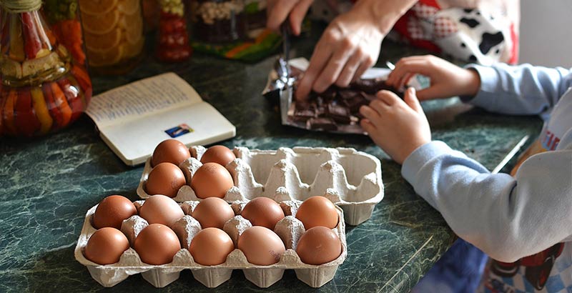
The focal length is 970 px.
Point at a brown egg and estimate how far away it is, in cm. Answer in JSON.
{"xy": [261, 246], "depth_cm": 90.0}
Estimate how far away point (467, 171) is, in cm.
103.2
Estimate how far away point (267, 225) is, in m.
0.93
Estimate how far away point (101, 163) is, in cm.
109.7
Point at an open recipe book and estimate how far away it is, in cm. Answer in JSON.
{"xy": [156, 116], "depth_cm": 117.7}
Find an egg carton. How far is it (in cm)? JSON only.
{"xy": [214, 271], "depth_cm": 91.0}
